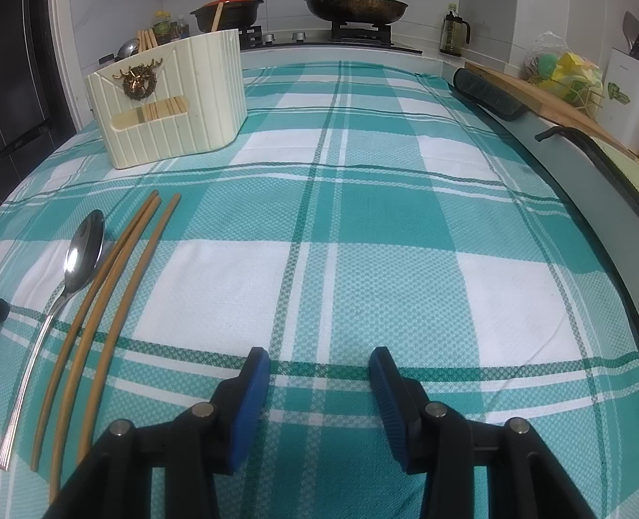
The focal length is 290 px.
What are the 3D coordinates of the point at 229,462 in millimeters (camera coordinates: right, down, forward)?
(-23, 52, 59)

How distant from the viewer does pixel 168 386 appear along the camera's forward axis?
10.9cm

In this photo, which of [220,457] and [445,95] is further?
[445,95]

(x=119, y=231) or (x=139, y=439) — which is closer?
(x=139, y=439)

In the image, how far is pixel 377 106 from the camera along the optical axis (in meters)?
0.36

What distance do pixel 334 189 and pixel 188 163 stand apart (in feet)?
0.50

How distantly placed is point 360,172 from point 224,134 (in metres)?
0.14

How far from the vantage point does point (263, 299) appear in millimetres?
142

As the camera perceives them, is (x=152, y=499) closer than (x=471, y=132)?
Yes

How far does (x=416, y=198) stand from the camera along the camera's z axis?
201 millimetres

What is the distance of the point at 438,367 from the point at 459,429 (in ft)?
0.18

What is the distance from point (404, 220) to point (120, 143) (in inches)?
11.51

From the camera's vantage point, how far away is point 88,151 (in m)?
0.33

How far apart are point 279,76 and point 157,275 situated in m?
0.52

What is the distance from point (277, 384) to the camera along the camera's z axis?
0.369ft

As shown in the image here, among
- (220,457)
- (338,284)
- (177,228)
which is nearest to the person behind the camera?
(220,457)

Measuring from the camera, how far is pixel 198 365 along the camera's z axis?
0.385 ft

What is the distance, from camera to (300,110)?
340mm

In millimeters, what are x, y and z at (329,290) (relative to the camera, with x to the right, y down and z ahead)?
(5, 16, 145)

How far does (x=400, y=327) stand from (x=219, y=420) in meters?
0.09

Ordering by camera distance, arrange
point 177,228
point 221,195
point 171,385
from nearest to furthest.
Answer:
point 171,385
point 177,228
point 221,195

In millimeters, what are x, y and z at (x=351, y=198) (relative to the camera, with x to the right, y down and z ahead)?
(22, -43, 199)

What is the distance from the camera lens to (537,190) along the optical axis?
8.84 inches
